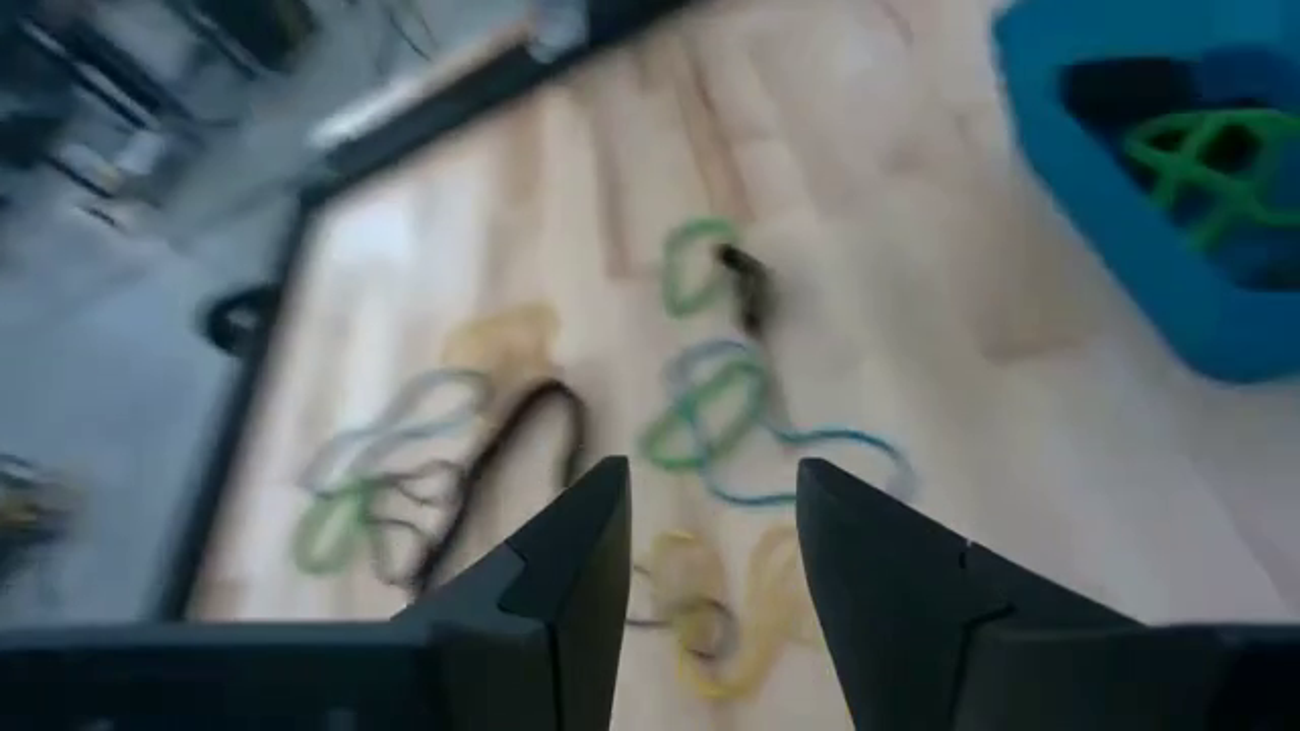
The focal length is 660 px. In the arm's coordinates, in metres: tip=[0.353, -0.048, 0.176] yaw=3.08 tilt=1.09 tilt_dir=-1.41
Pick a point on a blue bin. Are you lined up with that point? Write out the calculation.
Blue bin: at (1225, 323)
Going straight down, the gripper lands at: (878, 712)
Error right in the picture ≈ 0.136 m
Error up in the picture ≈ 0.090 m
Picture right, in the arm's axes = (cos(yaw), sin(yaw)) = (cos(3.08), sin(3.08)) = (-0.998, 0.062)
Picture up, in the arm's axes = (-sin(yaw), cos(yaw)) = (-0.062, -0.998)
Move = error right × picture right + error up × picture up = 0.136 × (-0.998, 0.062) + 0.090 × (-0.062, -0.998) = (-0.141, -0.081) m
New position = tip + move = (0.353, -0.048) + (-0.141, -0.081) = (0.212, -0.129) m
Length of the move = √((-0.141)² + (-0.081)²) = 0.163 m
Lined up (within 0.02 m)? 0.163 ≥ 0.02, so no
